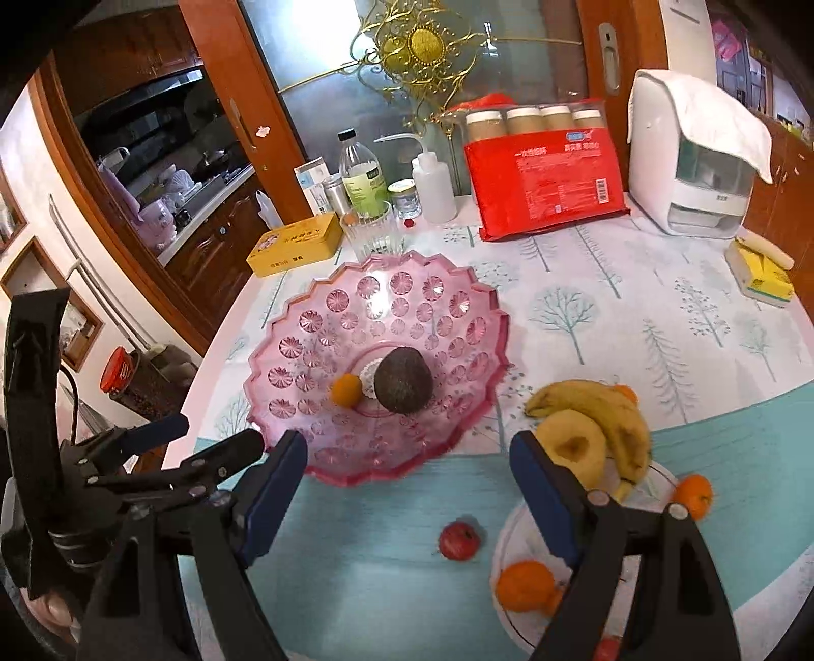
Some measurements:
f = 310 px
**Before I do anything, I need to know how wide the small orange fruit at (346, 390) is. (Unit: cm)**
roughly 3.5 cm

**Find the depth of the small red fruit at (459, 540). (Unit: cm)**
roughly 20.4 cm

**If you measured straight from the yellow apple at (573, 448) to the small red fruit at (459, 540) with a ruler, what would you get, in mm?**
roughly 112 mm

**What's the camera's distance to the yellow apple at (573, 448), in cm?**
roughly 20.4 cm

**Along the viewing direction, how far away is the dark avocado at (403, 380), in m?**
roughly 0.277 m

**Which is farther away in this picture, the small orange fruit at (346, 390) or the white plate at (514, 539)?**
the small orange fruit

